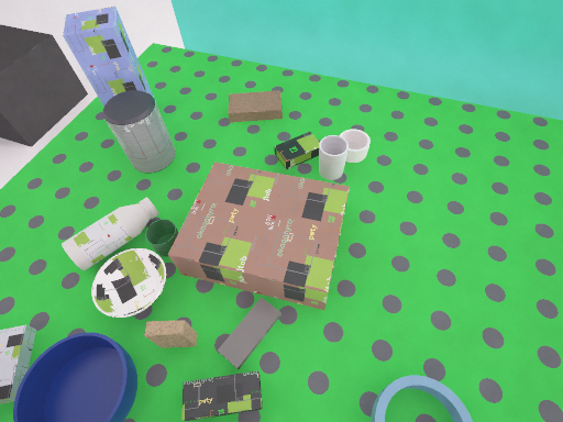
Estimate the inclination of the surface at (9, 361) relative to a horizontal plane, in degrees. 0°
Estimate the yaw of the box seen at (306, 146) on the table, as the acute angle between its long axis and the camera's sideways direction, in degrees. 28°
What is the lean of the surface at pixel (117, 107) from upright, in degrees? 90°
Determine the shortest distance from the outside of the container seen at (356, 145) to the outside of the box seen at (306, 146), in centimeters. 2.5 centimetres
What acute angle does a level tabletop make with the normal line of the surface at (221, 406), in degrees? 90°
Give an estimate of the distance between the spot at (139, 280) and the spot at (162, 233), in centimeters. 7.1 centimetres
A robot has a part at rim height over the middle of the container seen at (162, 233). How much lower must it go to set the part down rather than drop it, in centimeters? 3.3 centimetres
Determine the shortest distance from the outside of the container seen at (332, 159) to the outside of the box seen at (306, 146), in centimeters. 1.7 centimetres
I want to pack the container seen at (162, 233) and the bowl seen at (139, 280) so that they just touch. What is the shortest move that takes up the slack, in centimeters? 0.5 centimetres
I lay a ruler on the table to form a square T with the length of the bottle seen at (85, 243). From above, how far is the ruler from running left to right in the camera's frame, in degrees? 52°
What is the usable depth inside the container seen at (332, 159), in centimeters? 4.9 centimetres
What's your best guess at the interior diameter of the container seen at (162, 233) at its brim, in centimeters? 3.8 centimetres
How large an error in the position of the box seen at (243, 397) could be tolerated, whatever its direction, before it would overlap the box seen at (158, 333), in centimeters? 3.8 centimetres
